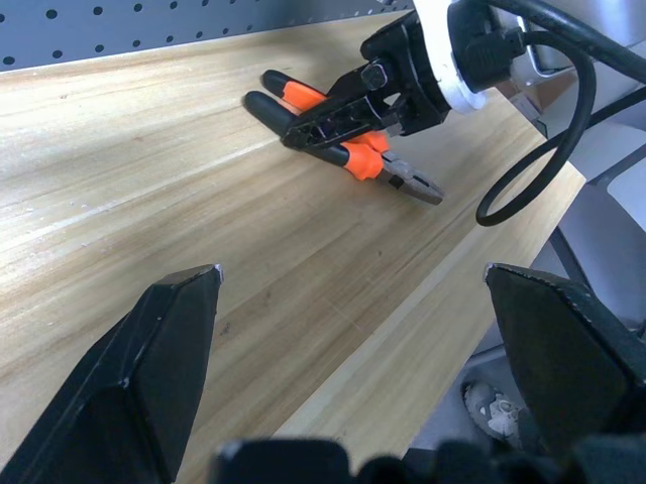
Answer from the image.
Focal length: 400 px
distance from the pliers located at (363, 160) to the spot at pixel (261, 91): 94 mm.
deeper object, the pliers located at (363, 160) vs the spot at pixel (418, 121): The pliers located at (363, 160).
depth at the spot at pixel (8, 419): 148 mm.
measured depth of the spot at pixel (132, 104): 240 mm.
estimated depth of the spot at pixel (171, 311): 73 mm.
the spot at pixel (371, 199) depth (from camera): 290 mm.
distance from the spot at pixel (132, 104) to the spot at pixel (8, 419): 178 mm.
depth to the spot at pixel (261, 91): 296 mm.
